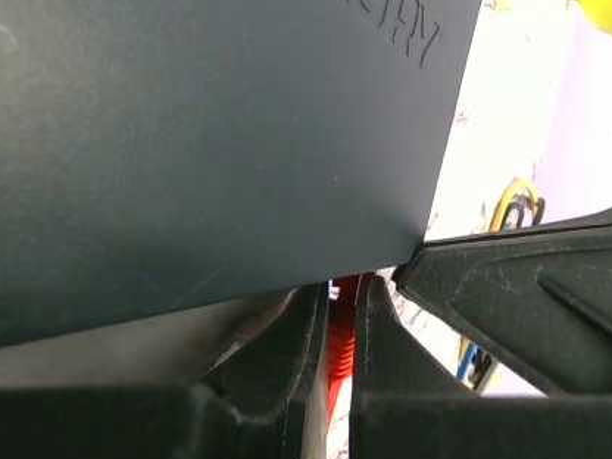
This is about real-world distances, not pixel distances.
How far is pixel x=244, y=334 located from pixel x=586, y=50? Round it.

The direct distance between pixel x=244, y=334 and pixel x=586, y=50 works out to 63cm.

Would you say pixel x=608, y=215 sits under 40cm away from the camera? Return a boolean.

True

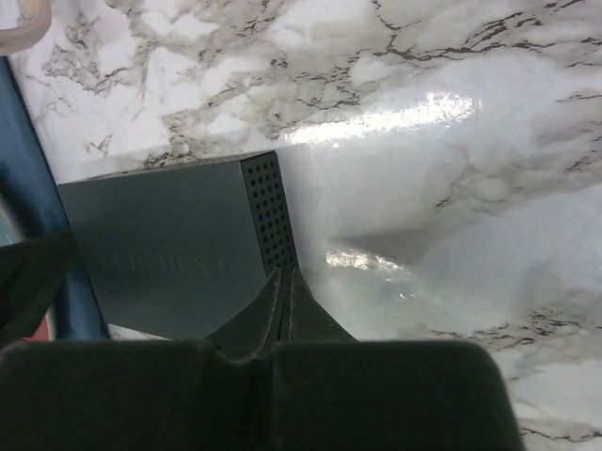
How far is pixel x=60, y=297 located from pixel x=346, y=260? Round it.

The direct distance between pixel x=60, y=297 and pixel x=346, y=260 works out to 28cm.

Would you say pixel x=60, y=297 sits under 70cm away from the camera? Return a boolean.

True

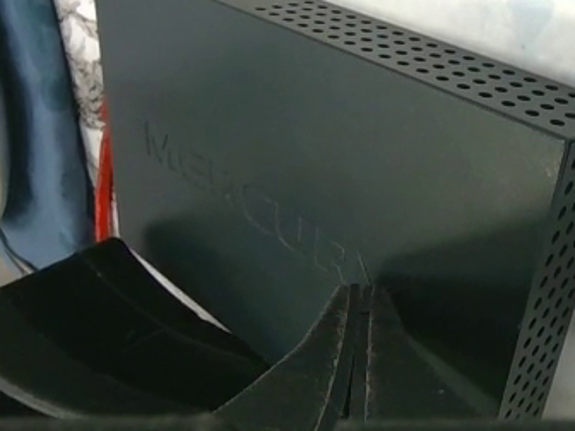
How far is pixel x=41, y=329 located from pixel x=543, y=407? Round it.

The direct distance between pixel x=41, y=329 and pixel x=543, y=407 works out to 14cm.

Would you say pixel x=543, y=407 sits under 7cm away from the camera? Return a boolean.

False

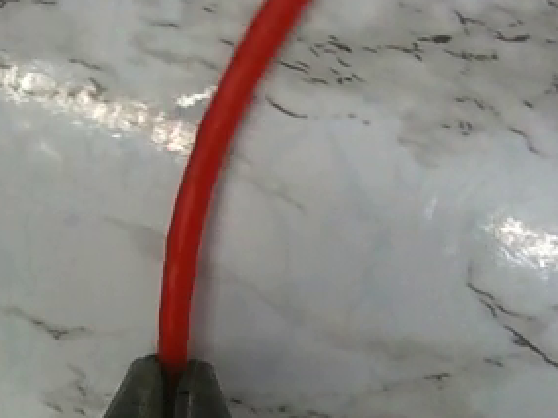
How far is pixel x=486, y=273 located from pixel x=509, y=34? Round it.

The direct distance between pixel x=486, y=273 and pixel x=509, y=34 works out to 4cm.

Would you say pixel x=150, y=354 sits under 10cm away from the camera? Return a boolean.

False

